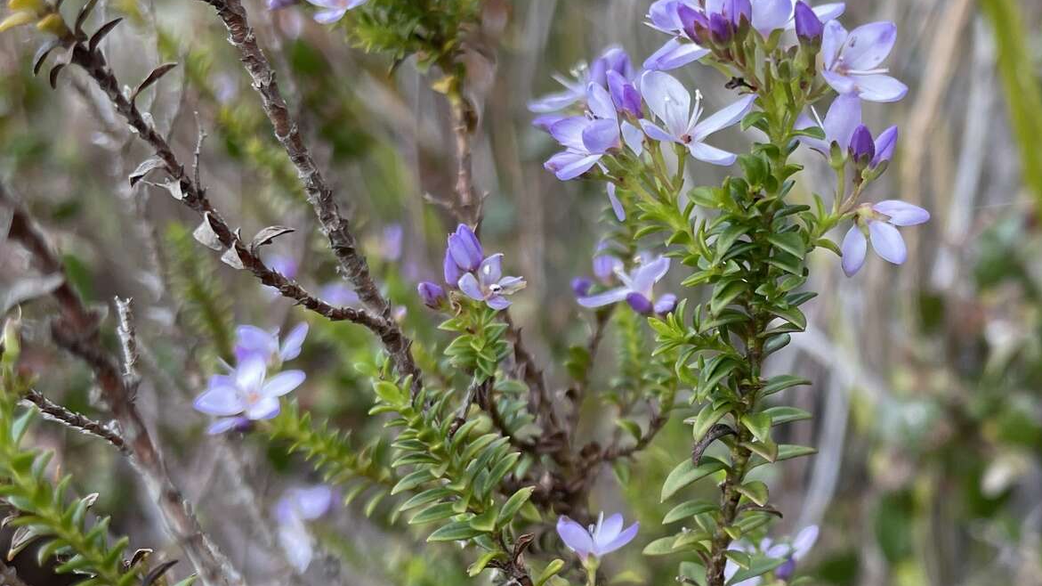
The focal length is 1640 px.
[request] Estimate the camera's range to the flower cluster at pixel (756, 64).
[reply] About 24.5cm
